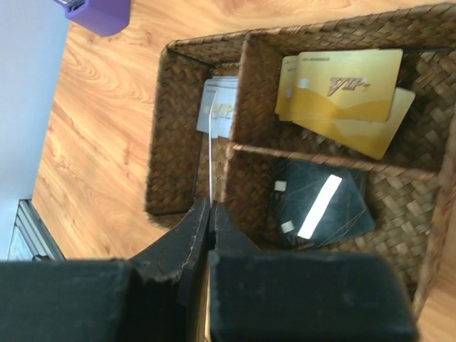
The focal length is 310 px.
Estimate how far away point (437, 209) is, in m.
0.163
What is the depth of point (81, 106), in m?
0.589
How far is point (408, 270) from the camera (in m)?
0.237
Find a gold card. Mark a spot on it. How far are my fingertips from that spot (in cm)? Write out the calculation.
Where the fingertips would meet: pixel (211, 206), depth ≈ 14.9 cm
Gold card: pixel (345, 82), depth ≈ 25.1 cm
Forward = object depth - fingertip depth = 25.1 - 14.9 = 10.2 cm
Right of the fingertips ≈ 10.6 cm
Down from the fingertips ≈ -9.0 cm
Total distance = √(forward² + right² + down²) = √(10.2² + 10.6² + (-9.0)²) = 17.2 cm
